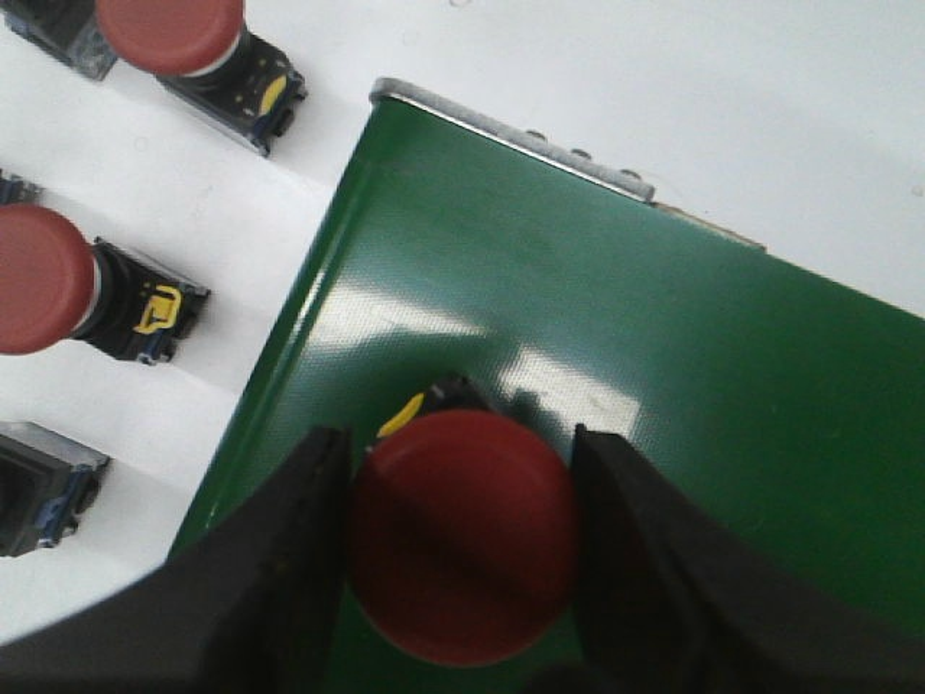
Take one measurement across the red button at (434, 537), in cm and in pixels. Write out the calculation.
True span ≈ 3.6 cm
Opposite edges: (347, 537), (577, 537)
Span in the image = 577 − 347 = 230 px
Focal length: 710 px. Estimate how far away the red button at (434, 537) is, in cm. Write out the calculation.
Distance from the camera = focal length × true span / span in the image = 710 × 3.6 / 230 = 11.1 cm
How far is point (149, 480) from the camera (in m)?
0.245
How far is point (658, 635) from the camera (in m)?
0.083
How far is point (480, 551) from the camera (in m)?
0.109
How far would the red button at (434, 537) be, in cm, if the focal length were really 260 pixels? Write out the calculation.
Distance from the camera = focal length × true span / span in the image = 260 × 3.6 / 230 = 4.1 cm
